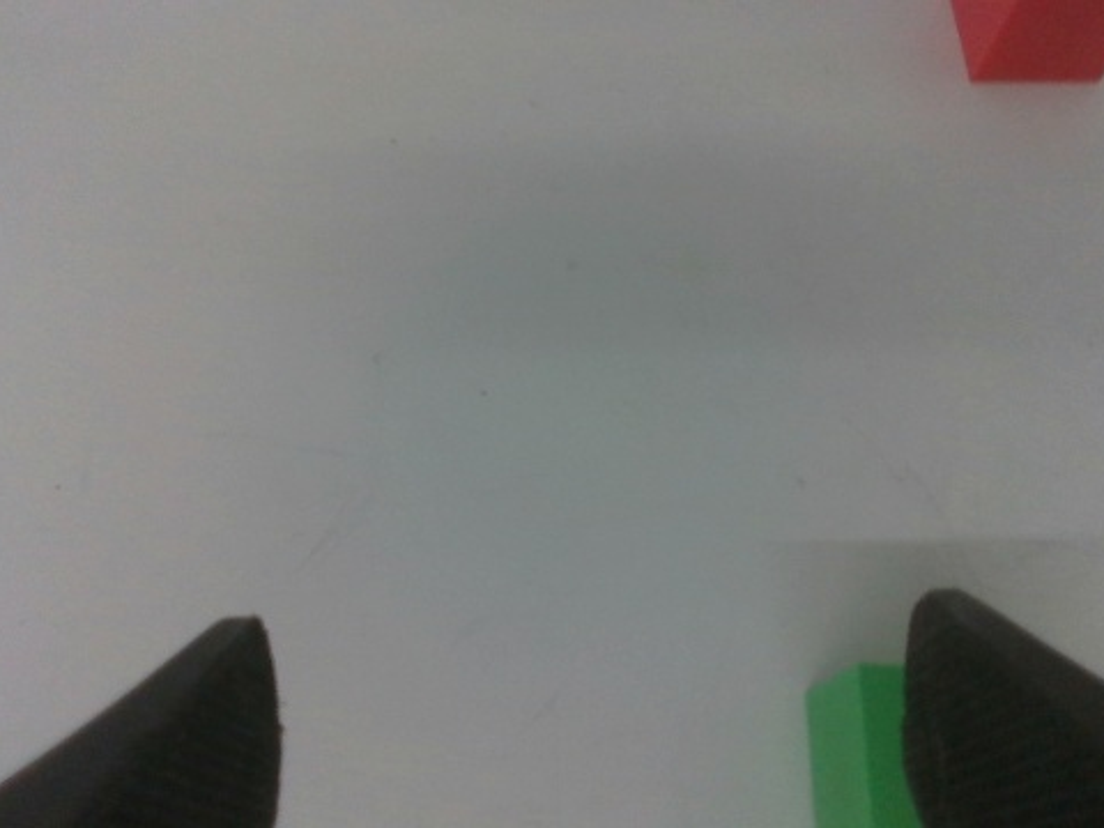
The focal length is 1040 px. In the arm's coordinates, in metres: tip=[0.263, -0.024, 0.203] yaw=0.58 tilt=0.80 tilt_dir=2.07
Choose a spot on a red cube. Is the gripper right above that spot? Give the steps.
Red cube: pixel (1031, 37)
Spot straight below the gripper: (537, 815)
Gap right in the picture ≈ 0.186 m
Gap up in the picture ≈ 0.266 m
Picture right, in the arm's axes = (cos(yaw), sin(yaw)) = (cos(0.58), sin(0.58)) = (0.836, 0.548)
Picture up, in the arm's axes = (-sin(yaw), cos(yaw)) = (-0.548, 0.836)
Move = gap right × picture right + gap up × picture up = 0.186 × (0.836, 0.548) + 0.266 × (-0.548, 0.836) = (0.010, 0.324) m
Goal = tip + move = (0.263, -0.024) + (0.010, 0.324) = (0.273, 0.300) m
Length of the move = √(0.010² + 0.324²) = 0.324 m
Lined up (within 0.02 m)? 0.324 ≥ 0.02, so no
